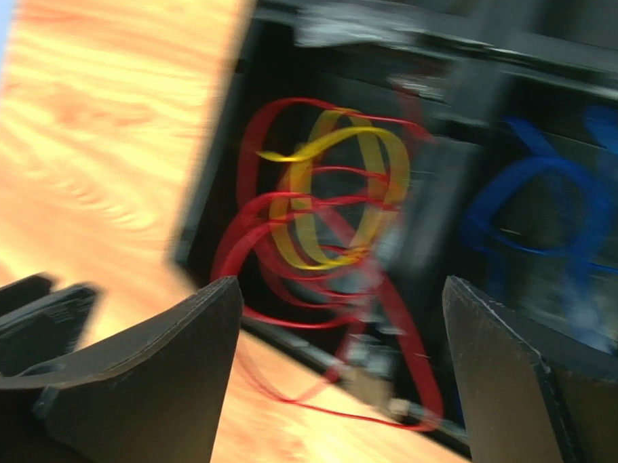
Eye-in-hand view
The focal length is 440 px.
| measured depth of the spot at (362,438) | 27 cm |
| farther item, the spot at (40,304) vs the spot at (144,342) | the spot at (40,304) |
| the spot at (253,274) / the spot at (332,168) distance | 8 cm |
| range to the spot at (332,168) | 27 cm |
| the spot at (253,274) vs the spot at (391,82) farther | the spot at (253,274) |
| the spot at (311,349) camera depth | 24 cm |
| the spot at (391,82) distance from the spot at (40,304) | 21 cm |
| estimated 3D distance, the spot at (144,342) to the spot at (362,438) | 22 cm |
